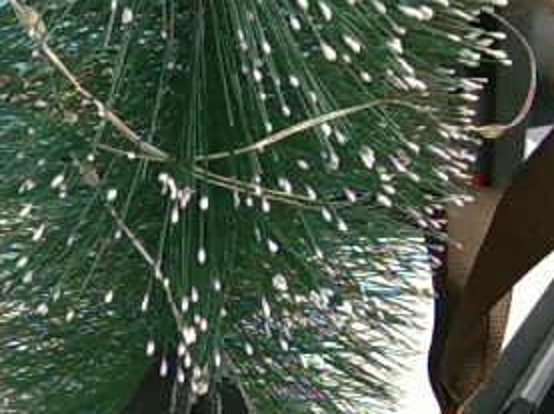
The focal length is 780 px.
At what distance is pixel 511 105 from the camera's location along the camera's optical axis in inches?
9.65

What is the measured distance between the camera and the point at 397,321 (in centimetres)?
15.1

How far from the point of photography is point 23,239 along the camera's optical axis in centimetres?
12.8

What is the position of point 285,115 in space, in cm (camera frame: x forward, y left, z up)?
(12.3, -0.1, 1.4)

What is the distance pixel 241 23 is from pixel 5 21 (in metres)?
0.034

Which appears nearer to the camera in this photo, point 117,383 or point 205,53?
point 205,53

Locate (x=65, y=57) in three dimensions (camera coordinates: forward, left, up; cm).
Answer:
(11.6, 3.2, 2.2)

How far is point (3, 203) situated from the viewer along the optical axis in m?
0.125

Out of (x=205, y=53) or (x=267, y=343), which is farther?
(x=267, y=343)

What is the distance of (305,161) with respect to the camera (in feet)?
0.415

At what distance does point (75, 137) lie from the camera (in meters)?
0.121

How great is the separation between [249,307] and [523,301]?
0.551 metres

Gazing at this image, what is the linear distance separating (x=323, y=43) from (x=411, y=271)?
48mm

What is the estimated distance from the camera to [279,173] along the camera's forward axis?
0.414ft

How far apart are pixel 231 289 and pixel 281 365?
0.020m

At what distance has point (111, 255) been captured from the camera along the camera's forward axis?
0.130 meters

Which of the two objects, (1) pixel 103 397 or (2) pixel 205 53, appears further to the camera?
(1) pixel 103 397

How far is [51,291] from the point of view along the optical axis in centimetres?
13.2

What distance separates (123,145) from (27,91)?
0.055 ft

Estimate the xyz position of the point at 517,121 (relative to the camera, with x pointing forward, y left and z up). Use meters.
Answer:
(0.243, -0.070, 0.025)
